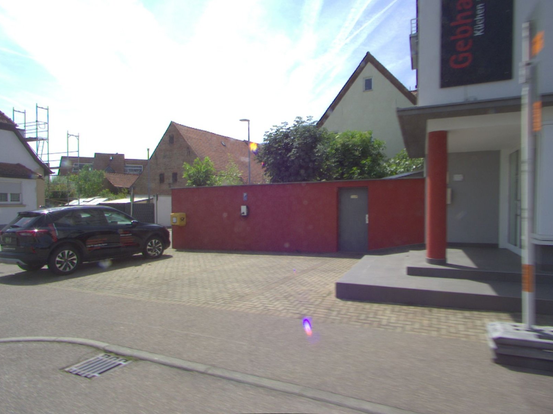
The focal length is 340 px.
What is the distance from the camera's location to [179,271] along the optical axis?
8303 mm

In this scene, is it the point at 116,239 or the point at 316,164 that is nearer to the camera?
the point at 116,239

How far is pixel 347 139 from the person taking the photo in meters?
16.9

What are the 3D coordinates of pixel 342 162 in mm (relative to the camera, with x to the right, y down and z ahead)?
(3314, -2120, 16993)

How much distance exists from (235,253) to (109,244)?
151 inches

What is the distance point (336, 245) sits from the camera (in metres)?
10.2

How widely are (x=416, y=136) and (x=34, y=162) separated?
22855mm

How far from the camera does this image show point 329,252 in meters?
10.3

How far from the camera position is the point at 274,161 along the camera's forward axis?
13953 millimetres

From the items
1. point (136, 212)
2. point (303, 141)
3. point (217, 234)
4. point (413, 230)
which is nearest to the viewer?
point (413, 230)

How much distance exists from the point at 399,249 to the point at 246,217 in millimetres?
5182

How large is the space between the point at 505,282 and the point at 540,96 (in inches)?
130

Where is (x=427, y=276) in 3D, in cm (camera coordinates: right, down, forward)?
(256, 113, 573)

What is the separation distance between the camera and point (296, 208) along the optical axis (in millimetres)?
10896

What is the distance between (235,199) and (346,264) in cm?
512

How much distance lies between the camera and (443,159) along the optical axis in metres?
5.95

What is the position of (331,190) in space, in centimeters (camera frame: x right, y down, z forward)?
(168, -48, 1029)

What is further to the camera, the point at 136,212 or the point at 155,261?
the point at 136,212

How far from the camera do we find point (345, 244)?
406 inches

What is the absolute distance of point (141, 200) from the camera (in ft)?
87.4

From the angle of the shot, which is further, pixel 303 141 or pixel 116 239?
pixel 303 141

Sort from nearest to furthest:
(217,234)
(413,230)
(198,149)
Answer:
(413,230) < (217,234) < (198,149)

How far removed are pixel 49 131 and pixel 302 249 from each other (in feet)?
71.9
